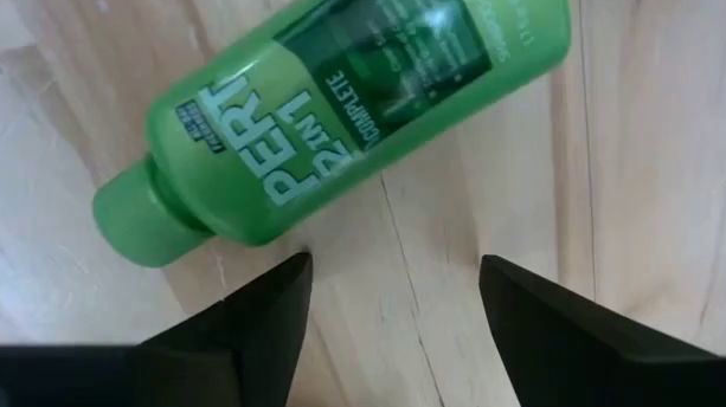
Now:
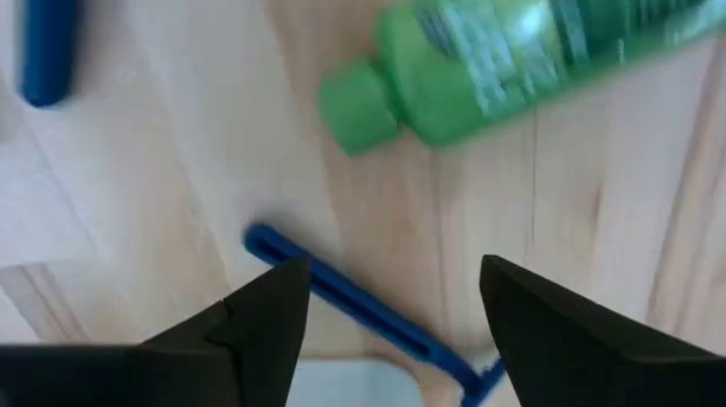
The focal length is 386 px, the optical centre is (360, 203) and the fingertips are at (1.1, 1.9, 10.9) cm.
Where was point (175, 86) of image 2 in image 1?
out of view
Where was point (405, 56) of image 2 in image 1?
[173, 158]
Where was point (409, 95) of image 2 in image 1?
[193, 201]
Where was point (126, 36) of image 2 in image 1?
out of view
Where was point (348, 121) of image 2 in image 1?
[133, 239]
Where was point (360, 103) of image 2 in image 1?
[138, 220]
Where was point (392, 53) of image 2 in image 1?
[160, 156]
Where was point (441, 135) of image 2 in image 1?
[250, 238]
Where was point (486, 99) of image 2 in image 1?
[281, 195]
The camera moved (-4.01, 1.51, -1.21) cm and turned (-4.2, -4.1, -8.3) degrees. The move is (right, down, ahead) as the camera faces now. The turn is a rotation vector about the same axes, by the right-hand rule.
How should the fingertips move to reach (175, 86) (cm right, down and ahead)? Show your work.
Match in image 1: out of view, so can't triangulate
Depth ≈ 11.6 cm
Right of the camera = (x - centre x) × depth / focal length = (175 - 360) × 11.6 / 386 = -5.6 cm
Down from the camera = (y - centre y) × depth / focal length = (86 - 203) × 11.6 / 386 = -3.5 cm
Offset = (right, down, depth) - fingertips = (-5.6, -3.5, 11.6) - (1.1, 1.9, 10.9) = (-6.7, -5.4, 0.7) cm
Between the fingers? no
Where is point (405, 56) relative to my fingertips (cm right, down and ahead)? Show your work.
Match in image 1: (173, 158)
Lens distortion: small
With the camera's turn undone = (173, 158) rotated by (4.2, 4.1, 8.3) degrees = (214, 107)
Shift in x = 214 - 405 = -191 px
Pixels from centre = 214 - 360 = -146 px
Depth = (focal length × move right - pixels from centre × move ahead) / shift = (386 × (-4.01) - (-146) × (-1.21)) / (-191) = (-1547.86 - 176.66) / (-191) = -1724.52 / (-191) = 9.0 cm
Right of the camera = (x - centre x) × depth / focal length = (405 - 360) × 9.0 / 386 = 1.0 cm
Down from the camera = (y - centre y) × depth / focal length = (56 - 203) × 9.0 / 386 = -3.4 cm
Offset = (right, down, depth) - fingertips = (1.0, -3.4, 9.0) - (1.1, 1.9, 10.9) = (-0.1, -5.3, -1.9) cm
Between the fingers? no
